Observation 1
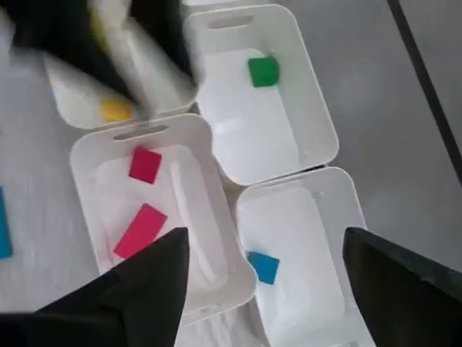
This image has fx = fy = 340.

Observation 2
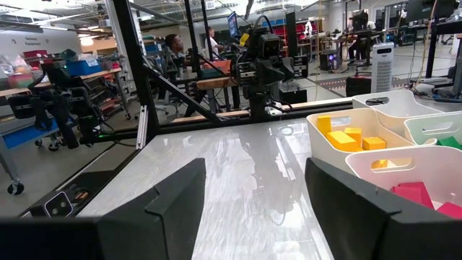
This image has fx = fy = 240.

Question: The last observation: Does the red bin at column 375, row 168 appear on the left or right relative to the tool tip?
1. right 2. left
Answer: 1

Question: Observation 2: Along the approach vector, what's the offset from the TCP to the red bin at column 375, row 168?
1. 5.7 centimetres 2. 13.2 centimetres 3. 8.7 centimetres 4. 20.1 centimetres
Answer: 4

